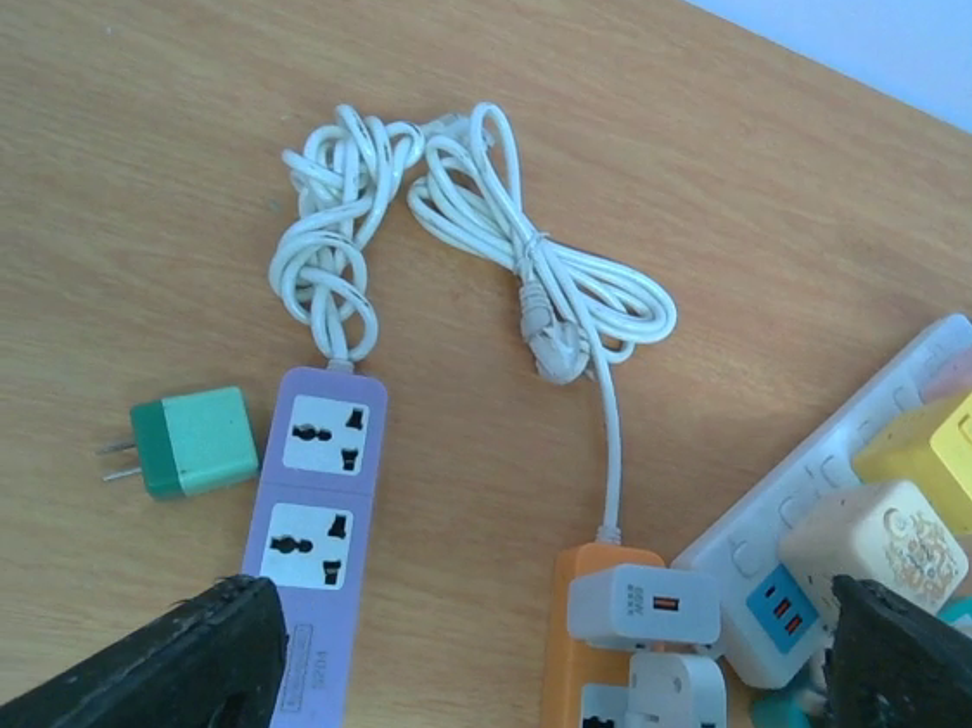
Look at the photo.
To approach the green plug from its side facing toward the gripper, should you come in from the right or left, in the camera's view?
Right.

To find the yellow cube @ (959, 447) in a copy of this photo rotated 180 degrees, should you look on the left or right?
Left.

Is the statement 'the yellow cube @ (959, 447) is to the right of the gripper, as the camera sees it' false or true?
True.

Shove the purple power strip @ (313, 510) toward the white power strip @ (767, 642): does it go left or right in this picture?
Right.

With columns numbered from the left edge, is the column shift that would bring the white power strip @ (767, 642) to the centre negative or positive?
Negative.

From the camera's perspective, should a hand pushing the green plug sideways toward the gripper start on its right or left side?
Left.

